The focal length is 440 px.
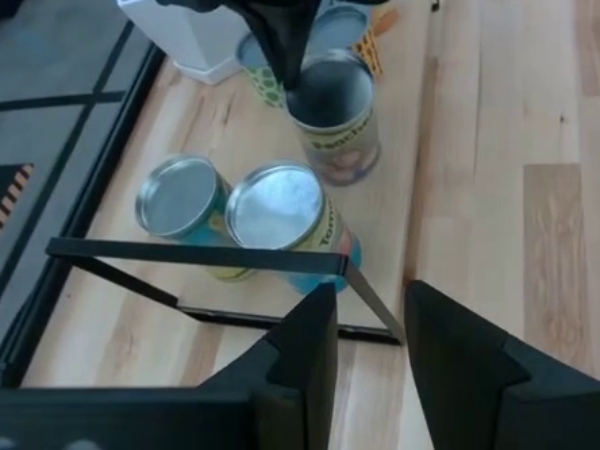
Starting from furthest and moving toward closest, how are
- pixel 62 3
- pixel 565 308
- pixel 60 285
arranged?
pixel 62 3, pixel 60 285, pixel 565 308

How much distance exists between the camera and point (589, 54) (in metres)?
0.417

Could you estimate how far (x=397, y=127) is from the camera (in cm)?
40.5

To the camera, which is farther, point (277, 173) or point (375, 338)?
point (375, 338)

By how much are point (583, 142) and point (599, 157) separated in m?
0.020

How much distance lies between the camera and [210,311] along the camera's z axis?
39.3cm

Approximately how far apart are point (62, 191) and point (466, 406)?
227.2 cm

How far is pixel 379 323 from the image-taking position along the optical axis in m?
0.330

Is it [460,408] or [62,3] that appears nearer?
[460,408]

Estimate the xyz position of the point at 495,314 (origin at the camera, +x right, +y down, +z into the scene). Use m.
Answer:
(0.158, 0.072, 0.343)

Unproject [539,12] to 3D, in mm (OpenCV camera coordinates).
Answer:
(265, -235, 464)

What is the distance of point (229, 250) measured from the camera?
238mm

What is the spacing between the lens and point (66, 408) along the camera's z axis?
0.121ft

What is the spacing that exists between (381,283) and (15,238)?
2.132 m

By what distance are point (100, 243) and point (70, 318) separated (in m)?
0.279

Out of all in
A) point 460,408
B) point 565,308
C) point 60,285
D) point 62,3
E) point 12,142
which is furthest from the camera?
point 62,3

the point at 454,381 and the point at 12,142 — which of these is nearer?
the point at 454,381

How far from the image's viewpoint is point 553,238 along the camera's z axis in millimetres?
353

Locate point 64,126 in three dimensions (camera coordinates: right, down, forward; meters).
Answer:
(-1.195, -0.502, 2.293)

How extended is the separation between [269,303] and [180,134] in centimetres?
30.7

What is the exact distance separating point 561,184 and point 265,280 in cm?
27.4

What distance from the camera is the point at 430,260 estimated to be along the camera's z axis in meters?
0.383

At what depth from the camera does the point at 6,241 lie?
6.646ft
